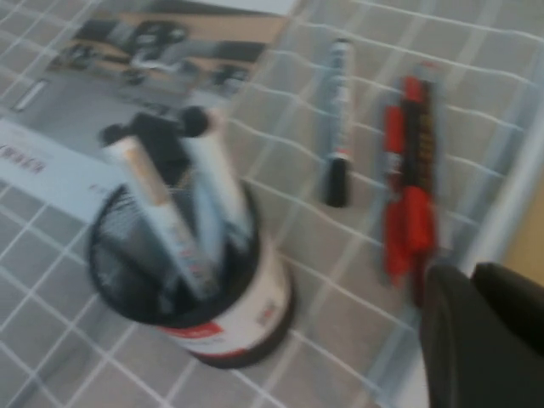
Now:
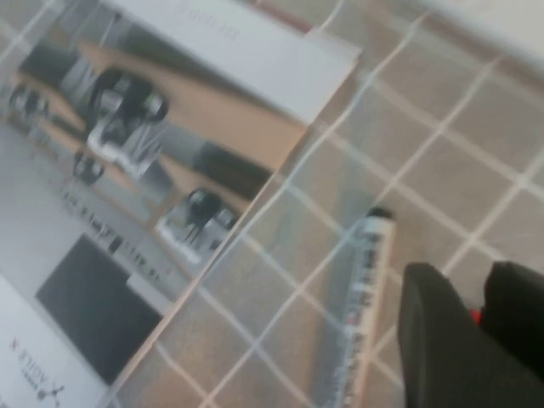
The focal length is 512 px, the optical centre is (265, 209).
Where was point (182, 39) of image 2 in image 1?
out of view
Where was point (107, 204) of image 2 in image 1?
[153, 91]
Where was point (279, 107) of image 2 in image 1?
[265, 14]
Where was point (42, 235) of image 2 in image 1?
[105, 120]
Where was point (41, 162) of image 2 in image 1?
[98, 82]
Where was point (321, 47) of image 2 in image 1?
out of view
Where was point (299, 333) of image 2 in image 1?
[302, 121]
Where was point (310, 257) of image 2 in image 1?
[302, 81]
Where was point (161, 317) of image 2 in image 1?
hidden
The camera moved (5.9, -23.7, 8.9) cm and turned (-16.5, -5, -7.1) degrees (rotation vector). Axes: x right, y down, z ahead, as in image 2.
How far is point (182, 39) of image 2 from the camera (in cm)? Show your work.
Same point in image 1: out of view, so can't triangulate
Depth by eye: about 34.1 cm
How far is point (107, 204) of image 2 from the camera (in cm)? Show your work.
Same point in image 1: (153, 91)
Lens distortion: small
Corrected for the turn = (153, 91) rotated by (16.5, 5, 7.1) degrees = (215, -89)
Shift in y = -89 - 204 = -293 px
Pixels from centre = -89 - 209 = -298 px
Depth = (focal length * move down - pixels from centre * move ahead) / shift = (512 * (-23.7) - (-298) * 8.9) / (-293) = (-12134.4 - (-2652.2)) / (-293) = -9482.2 / (-293) = 32.4 cm
